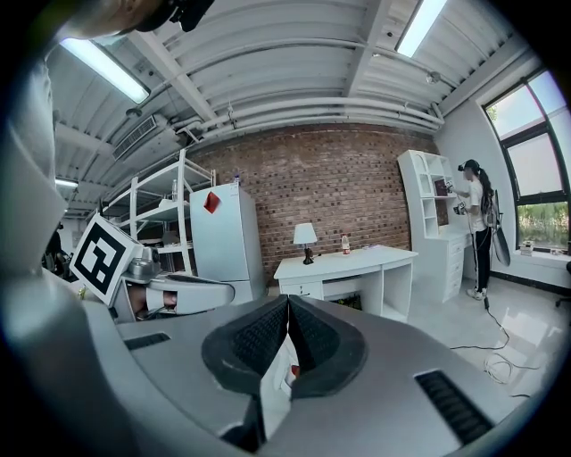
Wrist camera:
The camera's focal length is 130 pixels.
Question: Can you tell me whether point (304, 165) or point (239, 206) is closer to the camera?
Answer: Point (239, 206).

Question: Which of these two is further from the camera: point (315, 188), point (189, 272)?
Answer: Point (315, 188).

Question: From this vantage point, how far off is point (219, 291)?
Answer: Around 13.3 centimetres.

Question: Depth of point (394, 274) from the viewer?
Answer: Around 110.9 centimetres.

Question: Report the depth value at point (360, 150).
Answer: Around 158.2 centimetres.

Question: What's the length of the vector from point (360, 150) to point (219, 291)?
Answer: Around 215.4 centimetres.

